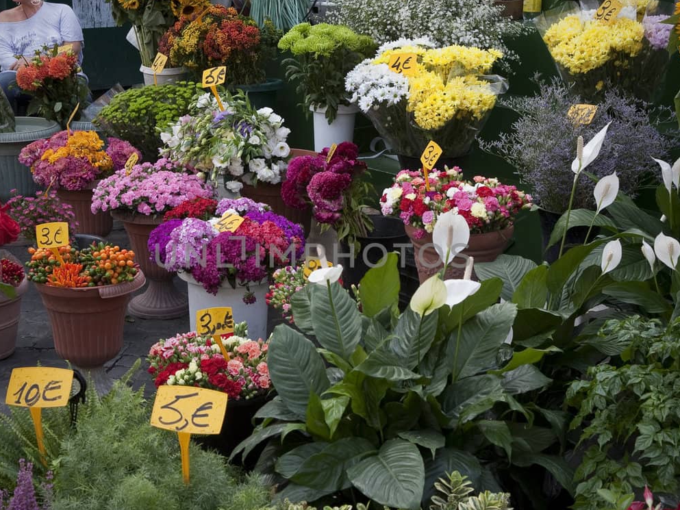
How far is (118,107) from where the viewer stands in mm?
5008

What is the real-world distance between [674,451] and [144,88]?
3.70 meters

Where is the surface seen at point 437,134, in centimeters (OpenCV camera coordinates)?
(41, -51, 391)

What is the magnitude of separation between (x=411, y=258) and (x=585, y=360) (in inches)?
58.5

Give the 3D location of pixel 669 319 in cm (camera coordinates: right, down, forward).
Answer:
(97, 19, 275)

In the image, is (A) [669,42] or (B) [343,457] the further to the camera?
(A) [669,42]

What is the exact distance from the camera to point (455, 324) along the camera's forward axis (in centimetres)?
260

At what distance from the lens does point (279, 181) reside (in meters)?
4.29

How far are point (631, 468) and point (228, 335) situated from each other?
133 centimetres

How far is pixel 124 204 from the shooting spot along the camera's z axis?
4.07 meters

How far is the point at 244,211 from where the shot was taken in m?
3.70

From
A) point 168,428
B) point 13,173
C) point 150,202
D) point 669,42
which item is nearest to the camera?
point 168,428

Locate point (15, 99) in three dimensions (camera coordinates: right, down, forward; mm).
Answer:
(-2082, -997, 5843)

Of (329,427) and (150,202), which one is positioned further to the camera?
(150,202)

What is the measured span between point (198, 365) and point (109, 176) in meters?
1.81

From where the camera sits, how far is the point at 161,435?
2.30 m

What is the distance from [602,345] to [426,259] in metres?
0.98

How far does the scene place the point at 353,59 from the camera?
4.38 m

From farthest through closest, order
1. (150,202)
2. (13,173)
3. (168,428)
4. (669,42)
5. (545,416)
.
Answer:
(13,173), (150,202), (669,42), (545,416), (168,428)

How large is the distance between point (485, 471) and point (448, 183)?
4.71ft

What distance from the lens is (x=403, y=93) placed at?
12.5ft

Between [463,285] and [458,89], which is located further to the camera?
[458,89]

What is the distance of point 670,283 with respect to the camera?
2.99 metres
